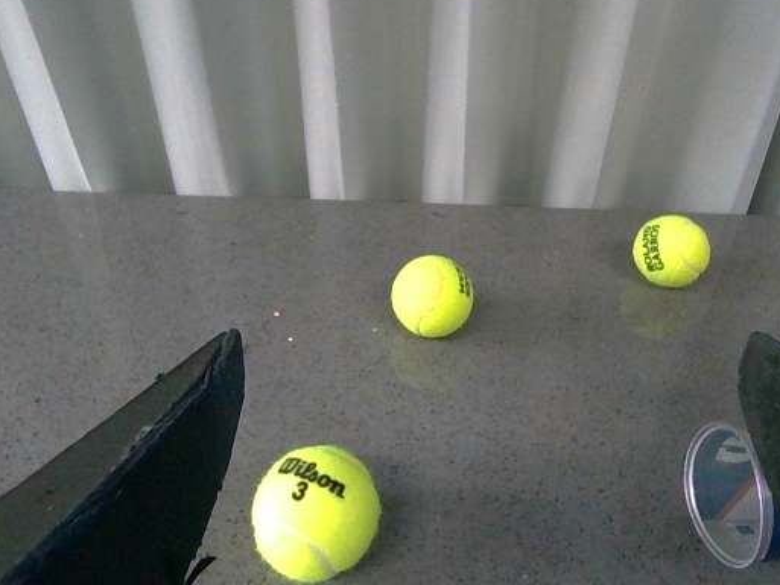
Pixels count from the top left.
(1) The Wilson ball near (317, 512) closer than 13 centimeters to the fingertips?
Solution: No.
